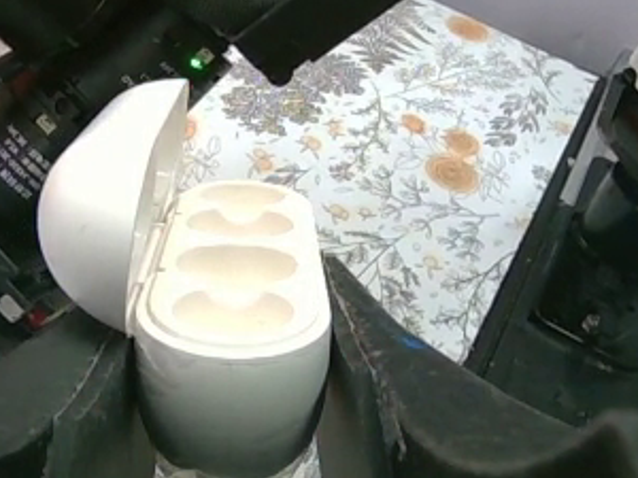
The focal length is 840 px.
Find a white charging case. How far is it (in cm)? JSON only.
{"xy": [207, 272], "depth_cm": 11.0}
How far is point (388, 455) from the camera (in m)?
0.061
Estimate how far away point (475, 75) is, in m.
0.716
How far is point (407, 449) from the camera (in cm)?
6.7
